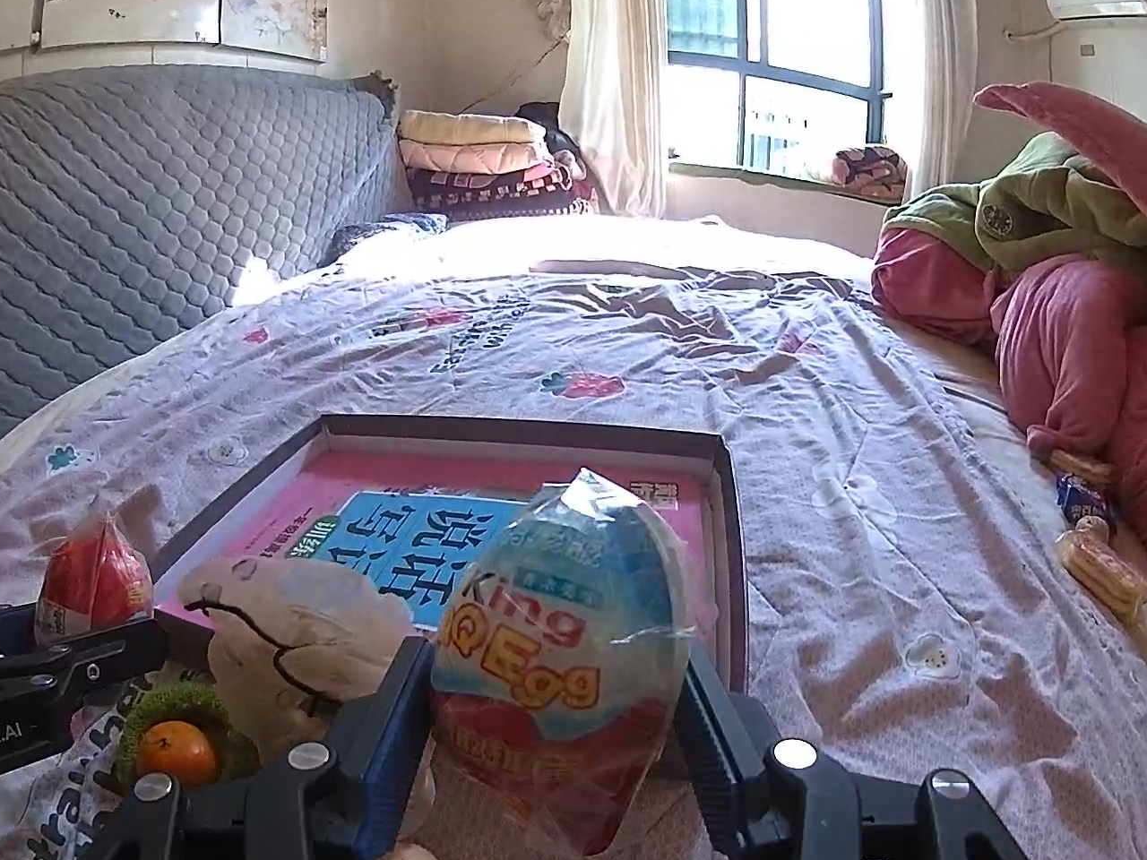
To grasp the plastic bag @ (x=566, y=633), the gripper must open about 4.5cm.
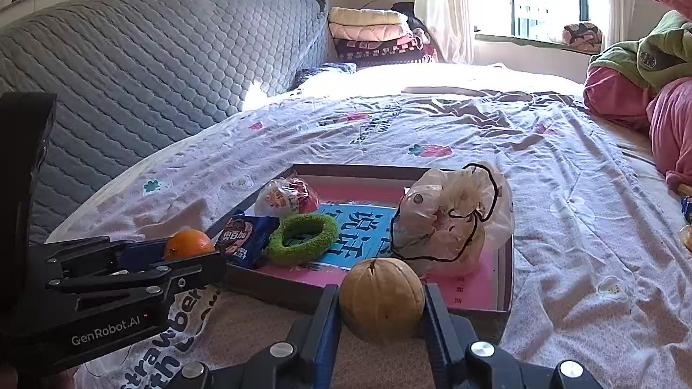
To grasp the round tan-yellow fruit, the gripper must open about 3.0cm.
